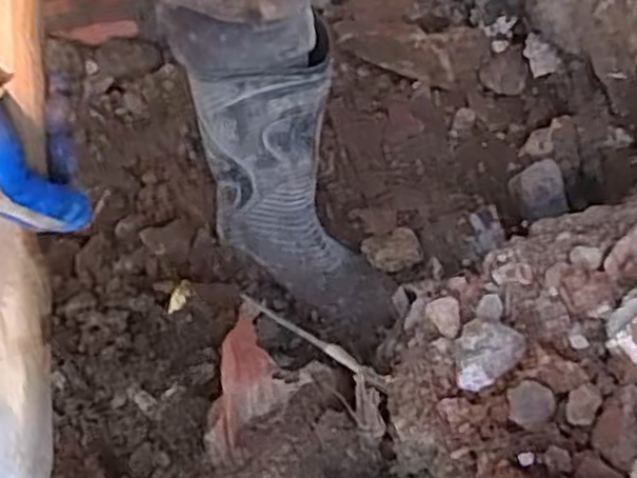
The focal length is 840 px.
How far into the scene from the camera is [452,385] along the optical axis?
2.201 feet

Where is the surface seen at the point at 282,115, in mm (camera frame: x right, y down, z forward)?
(-31, -113, 802)

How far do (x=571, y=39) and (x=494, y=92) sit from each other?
0.159m

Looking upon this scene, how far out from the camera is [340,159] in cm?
110.2

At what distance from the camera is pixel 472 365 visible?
0.658 m

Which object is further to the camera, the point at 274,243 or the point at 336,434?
the point at 274,243

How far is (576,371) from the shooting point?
2.129ft

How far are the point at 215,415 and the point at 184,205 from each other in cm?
35.1

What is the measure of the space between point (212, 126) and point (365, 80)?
0.417 metres

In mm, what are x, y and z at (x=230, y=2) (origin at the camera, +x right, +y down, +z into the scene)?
(-66, -180, 677)

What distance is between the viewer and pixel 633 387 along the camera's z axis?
62.6 centimetres

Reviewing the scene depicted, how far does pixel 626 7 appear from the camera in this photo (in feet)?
3.259

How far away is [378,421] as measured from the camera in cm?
70.5

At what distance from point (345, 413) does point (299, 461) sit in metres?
0.058

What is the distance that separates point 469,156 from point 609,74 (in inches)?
7.83

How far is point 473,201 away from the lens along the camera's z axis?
104.6 cm

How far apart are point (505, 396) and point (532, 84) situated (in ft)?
2.158

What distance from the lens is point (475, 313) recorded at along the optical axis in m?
0.709

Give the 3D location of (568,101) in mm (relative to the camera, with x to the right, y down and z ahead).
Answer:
(340, -185, 1131)
